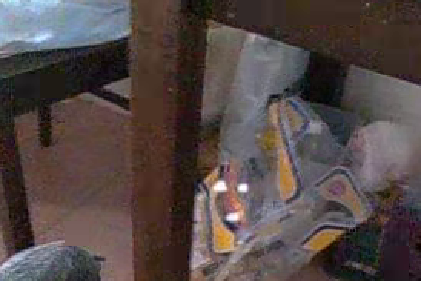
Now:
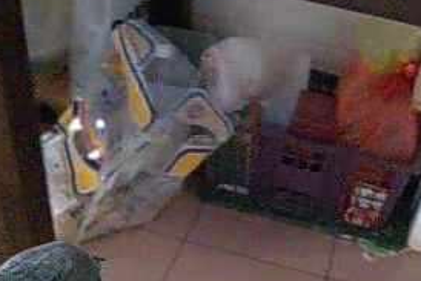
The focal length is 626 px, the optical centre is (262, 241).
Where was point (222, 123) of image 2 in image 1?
[360, 203]
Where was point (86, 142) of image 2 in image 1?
[227, 204]
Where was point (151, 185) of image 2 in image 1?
[284, 254]
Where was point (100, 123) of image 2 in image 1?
[243, 188]
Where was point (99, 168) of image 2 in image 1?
[236, 230]
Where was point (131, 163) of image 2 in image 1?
[270, 231]
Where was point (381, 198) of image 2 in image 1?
out of view
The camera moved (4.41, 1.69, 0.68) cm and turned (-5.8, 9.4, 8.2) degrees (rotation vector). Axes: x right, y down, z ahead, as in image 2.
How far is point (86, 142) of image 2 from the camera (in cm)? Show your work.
Match in image 1: (227, 204)
Lens distortion: small
Corrected for the turn = (227, 204) rotated by (5.8, -9.4, -8.2) degrees = (112, 151)
Shift in x = 112 - 86 = 26 px
Pixels from centre = 112 - 262 = -150 px
Depth = (focal length * move right - pixels from centre * move ahead) / shift = (626 * 4.41 - (-150) * 0.68) / 26 = (2760.66 - (-102)) / 26 = 2862.66 / 26 = 110.1 cm
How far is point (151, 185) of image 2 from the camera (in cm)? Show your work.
Match in image 1: (284, 254)
Lens distortion: small
Corrected for the turn = (284, 254) rotated by (5.8, -9.4, -8.2) degrees = (178, 195)
Shift in x = 178 - 151 = 27 px
Pixels from centre = 178 - 262 = -84 px
Depth = (focal length * move right - pixels from centre * move ahead) / shift = (626 * 4.41 - (-84) * 0.68) / 27 = (2760.66 - (-57.12)) / 27 = 2817.78 / 27 = 104.4 cm
